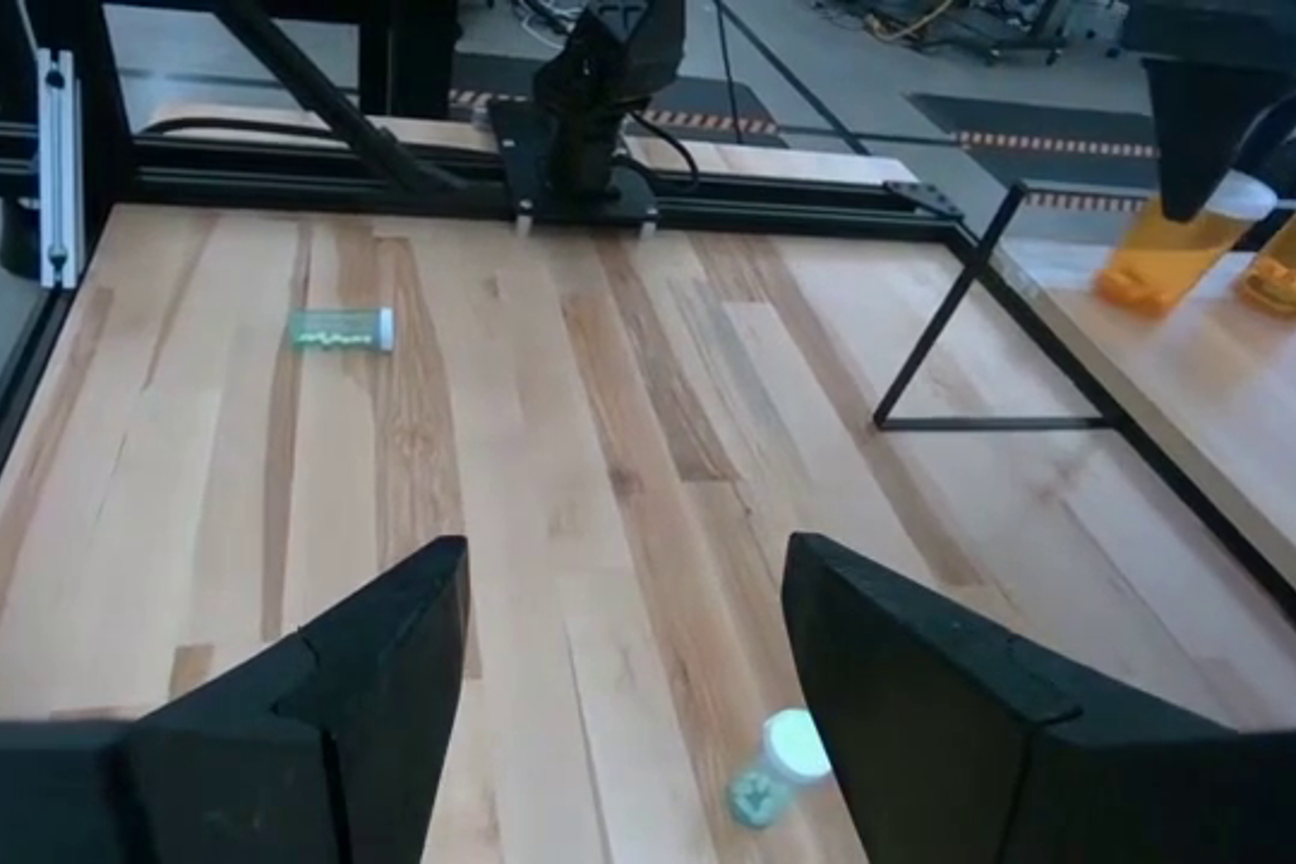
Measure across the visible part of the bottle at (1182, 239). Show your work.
Real size ≈ 4.3 cm
Edges: (1148, 204), (1210, 268)
Size in the image = √((1210 − 1148)² + (268 − 204)²) = 89 px
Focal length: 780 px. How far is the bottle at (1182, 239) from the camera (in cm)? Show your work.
Distance = focal length × real size / size in the image = 780 × 4.3 / 89 = 37.7 cm
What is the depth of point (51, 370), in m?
0.447
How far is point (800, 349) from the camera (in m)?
0.582
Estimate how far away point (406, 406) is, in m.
0.473
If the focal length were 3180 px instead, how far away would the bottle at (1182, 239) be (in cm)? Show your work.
Distance = focal length × real size / size in the image = 3180 × 4.3 / 89 = 153.6 cm
